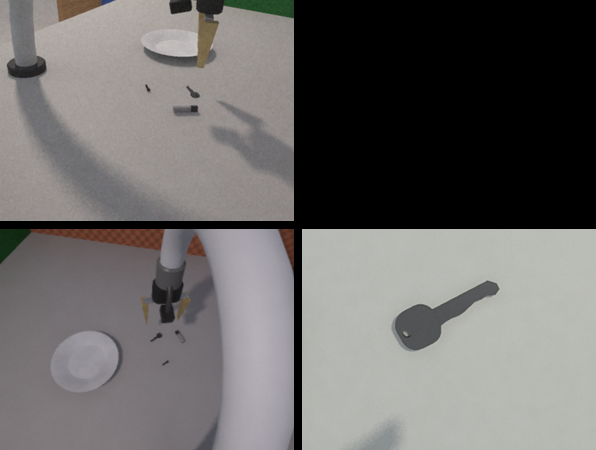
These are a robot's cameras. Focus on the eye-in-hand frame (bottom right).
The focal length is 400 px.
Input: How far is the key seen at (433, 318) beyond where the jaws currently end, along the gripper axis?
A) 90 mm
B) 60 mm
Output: A
